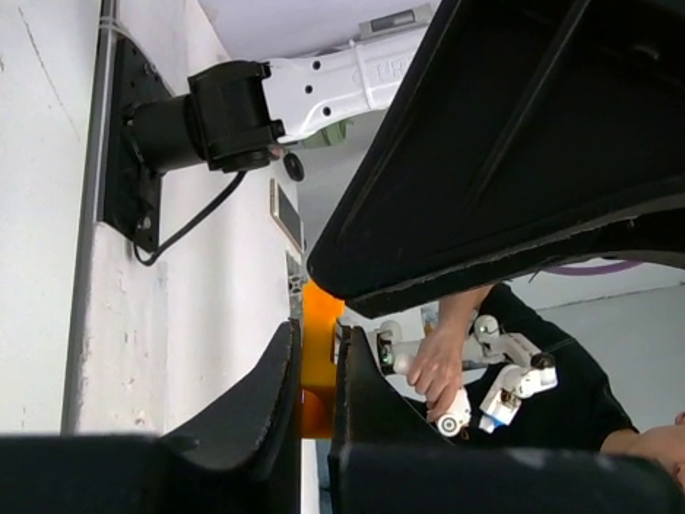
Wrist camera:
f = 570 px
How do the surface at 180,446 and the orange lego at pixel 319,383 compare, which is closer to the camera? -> That would be the surface at 180,446.
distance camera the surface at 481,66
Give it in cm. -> Estimated at 12.0 centimetres.
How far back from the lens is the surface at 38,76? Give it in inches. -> It's 16.4 inches away.
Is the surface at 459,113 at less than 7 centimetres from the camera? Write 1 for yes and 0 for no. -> 0
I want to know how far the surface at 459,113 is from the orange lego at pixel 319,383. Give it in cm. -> Just about 6.2 centimetres.
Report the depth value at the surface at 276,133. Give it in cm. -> It's 46.3 centimetres away.
